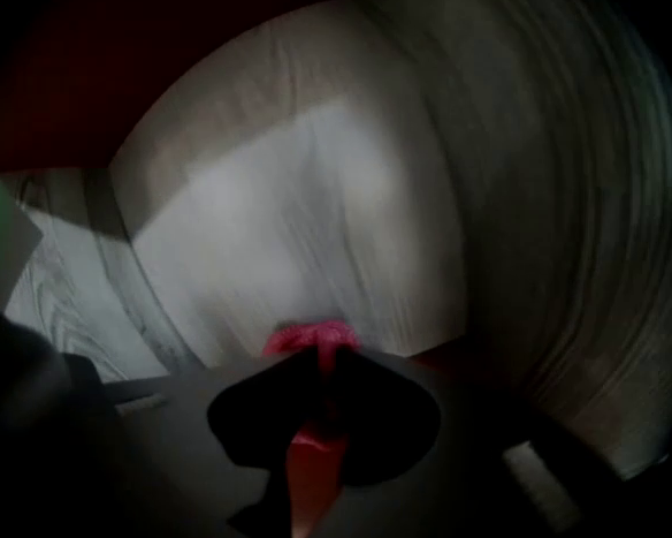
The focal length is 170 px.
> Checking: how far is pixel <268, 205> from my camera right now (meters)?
0.090 m
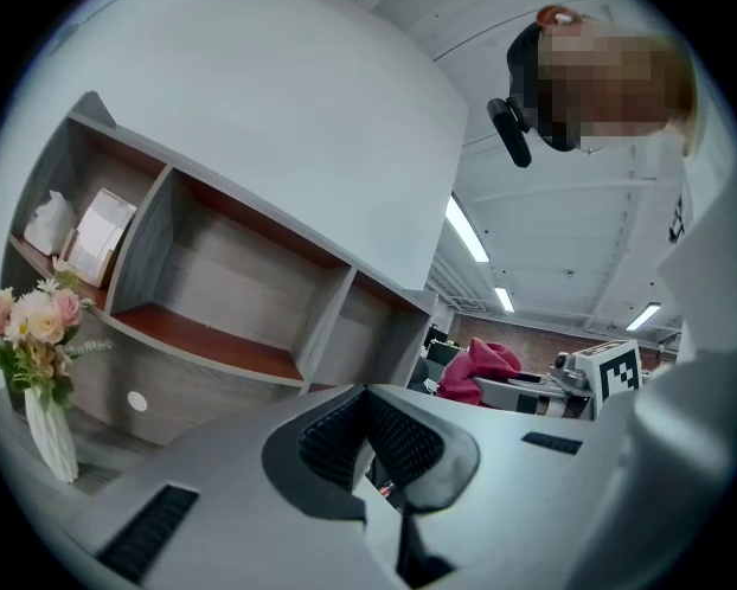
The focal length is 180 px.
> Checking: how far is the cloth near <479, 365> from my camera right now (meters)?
0.175 m
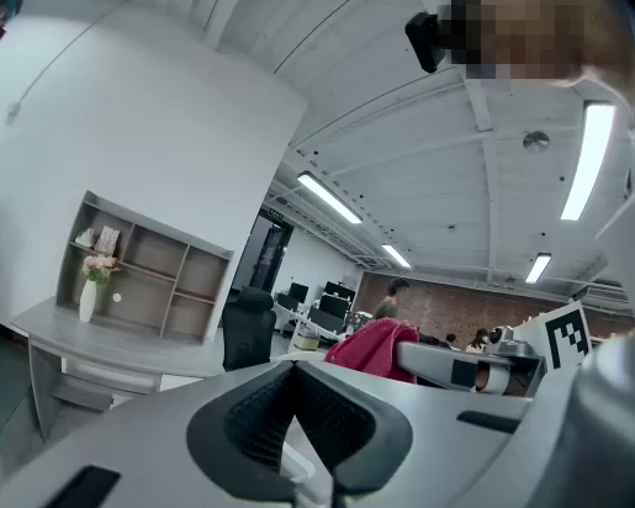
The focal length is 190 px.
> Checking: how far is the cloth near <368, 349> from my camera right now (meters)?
0.167 m
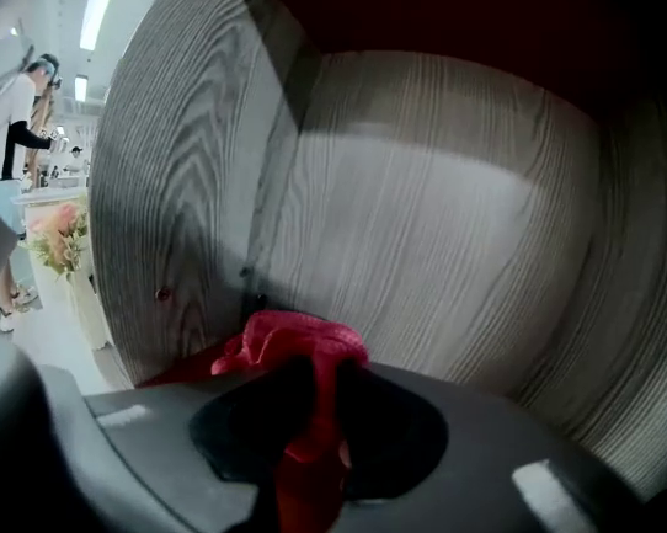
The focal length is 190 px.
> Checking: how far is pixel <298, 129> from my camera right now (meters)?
0.135 m
